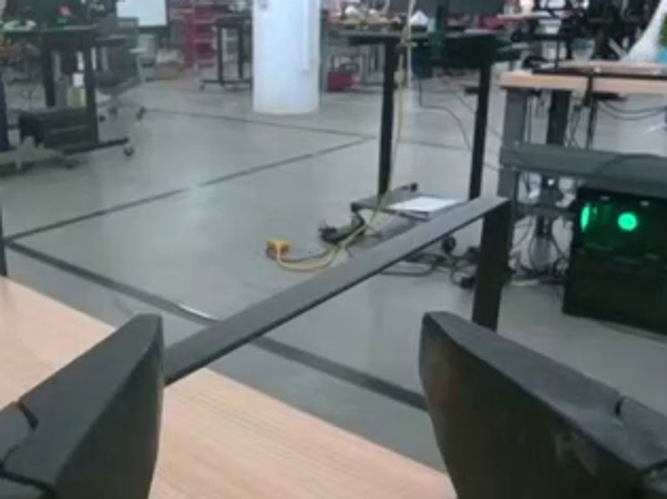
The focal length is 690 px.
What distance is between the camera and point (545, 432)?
0.077 m

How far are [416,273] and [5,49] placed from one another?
3290mm

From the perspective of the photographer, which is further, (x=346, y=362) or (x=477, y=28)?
(x=477, y=28)

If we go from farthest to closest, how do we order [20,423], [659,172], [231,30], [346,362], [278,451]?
[231,30] → [659,172] → [346,362] → [278,451] → [20,423]

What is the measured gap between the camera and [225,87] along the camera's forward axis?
6141mm

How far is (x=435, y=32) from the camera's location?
313.2 cm

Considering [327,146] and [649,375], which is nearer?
[649,375]

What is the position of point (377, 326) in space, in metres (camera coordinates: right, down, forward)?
(0.156, 0.291, 2.693)

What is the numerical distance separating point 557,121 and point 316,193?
1632 millimetres

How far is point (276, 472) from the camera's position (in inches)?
12.86

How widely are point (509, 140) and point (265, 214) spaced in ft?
4.425

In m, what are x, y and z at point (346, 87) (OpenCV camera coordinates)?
(0.096, -1.518, 6.459)

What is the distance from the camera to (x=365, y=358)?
244.3 cm

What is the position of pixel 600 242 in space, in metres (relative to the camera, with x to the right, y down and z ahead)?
(0.977, -0.033, 2.744)

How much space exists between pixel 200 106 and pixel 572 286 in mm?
4016

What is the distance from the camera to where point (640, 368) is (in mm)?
2485

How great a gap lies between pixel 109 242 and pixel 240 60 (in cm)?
312.2

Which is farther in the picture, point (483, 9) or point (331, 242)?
point (331, 242)

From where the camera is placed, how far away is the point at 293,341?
100.03 inches

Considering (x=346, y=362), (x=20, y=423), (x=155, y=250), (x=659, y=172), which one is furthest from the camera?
(x=155, y=250)

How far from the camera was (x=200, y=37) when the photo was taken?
580.4cm

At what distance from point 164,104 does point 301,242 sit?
3.093m

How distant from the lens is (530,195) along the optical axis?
336.2 centimetres
